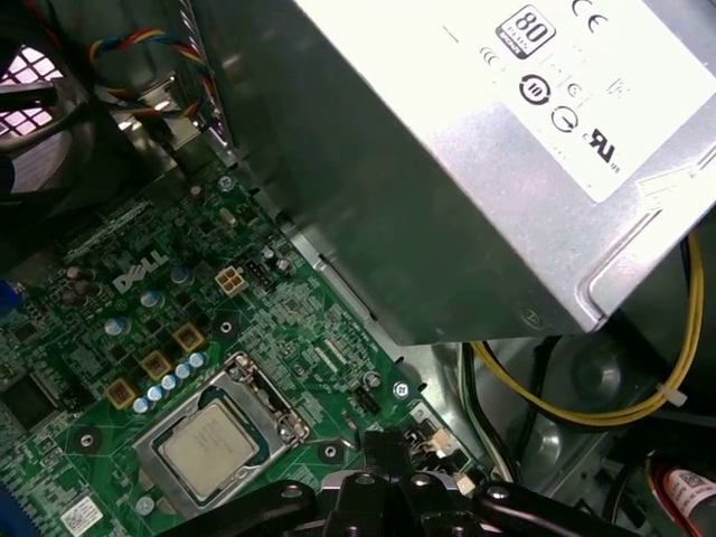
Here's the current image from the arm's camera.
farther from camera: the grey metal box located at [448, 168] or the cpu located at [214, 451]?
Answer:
It would be the cpu.
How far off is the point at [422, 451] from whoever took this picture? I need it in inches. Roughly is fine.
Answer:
Looks like 8in.
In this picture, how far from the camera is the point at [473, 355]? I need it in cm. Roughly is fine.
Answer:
I'd estimate 23cm.
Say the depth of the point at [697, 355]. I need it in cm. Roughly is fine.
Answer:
I'd say 20cm.
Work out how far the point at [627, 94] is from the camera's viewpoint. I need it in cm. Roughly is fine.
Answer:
That's 9cm.
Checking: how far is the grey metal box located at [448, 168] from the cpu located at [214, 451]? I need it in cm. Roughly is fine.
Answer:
About 16cm.
